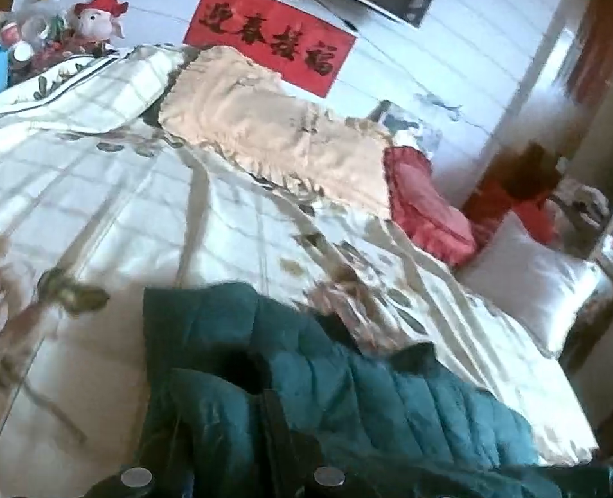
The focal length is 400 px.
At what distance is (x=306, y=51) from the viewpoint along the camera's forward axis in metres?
1.166

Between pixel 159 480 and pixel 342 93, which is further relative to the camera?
pixel 342 93

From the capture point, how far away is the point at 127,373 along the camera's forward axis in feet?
0.963

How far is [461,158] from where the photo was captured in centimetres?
137.6

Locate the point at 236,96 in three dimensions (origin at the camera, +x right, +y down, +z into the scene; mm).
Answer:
(-166, -401, 971)

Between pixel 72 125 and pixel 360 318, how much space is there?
0.619 metres

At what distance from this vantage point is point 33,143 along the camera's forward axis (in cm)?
52.0

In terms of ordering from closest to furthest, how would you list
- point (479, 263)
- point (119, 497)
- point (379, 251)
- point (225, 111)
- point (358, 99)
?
point (119, 497), point (379, 251), point (225, 111), point (479, 263), point (358, 99)

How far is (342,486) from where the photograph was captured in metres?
0.073

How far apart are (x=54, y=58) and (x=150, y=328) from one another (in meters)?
0.857

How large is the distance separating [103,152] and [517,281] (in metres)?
1.069

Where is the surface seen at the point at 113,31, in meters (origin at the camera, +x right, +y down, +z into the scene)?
(-0.532, -0.687, 0.964)

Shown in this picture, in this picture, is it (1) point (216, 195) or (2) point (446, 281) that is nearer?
(1) point (216, 195)

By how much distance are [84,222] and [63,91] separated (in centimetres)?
49.6

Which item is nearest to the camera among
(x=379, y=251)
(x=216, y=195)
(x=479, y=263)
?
(x=216, y=195)

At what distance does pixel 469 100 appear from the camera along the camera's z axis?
126.7 centimetres

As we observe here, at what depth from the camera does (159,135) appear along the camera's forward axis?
0.838 meters

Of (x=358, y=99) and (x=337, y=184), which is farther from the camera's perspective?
(x=358, y=99)

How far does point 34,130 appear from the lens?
551 millimetres

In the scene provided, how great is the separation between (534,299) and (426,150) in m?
0.635

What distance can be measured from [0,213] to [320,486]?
47.1 cm

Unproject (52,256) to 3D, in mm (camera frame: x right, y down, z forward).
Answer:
(-264, 1, 354)

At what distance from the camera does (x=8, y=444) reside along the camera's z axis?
188 mm
